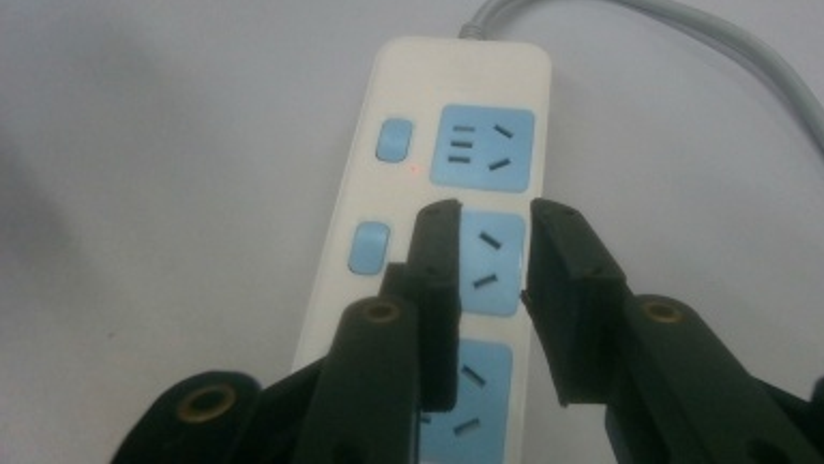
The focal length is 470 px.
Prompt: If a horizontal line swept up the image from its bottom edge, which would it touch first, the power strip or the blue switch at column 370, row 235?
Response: The blue switch.

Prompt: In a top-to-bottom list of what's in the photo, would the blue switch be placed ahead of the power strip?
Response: No.

